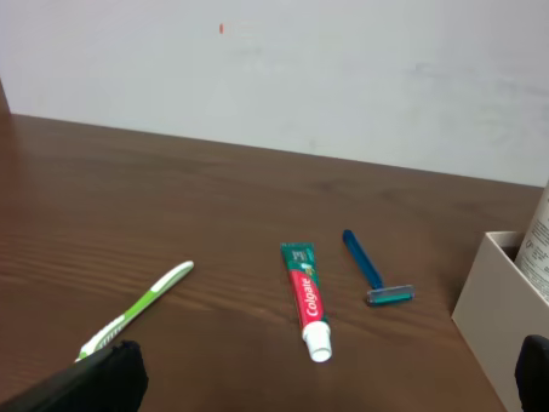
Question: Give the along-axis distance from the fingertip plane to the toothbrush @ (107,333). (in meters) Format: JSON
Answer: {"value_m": 0.151}

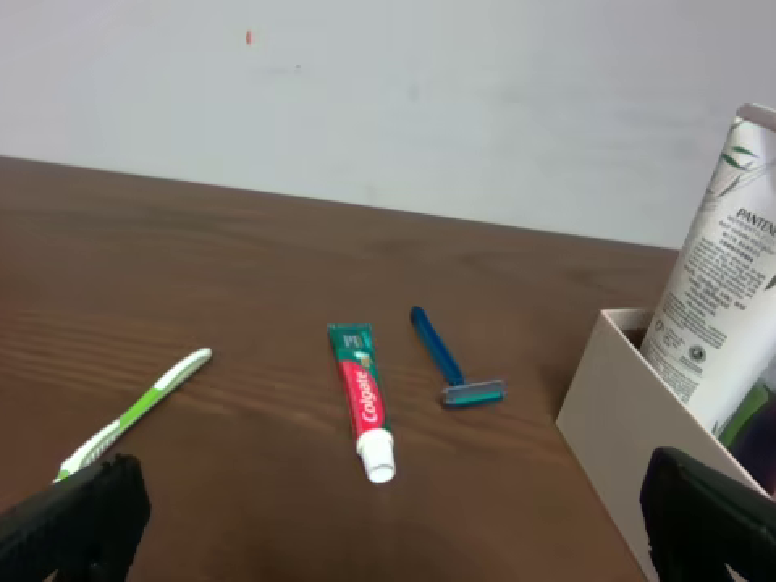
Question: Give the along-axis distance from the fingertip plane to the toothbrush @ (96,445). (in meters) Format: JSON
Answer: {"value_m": 0.151}

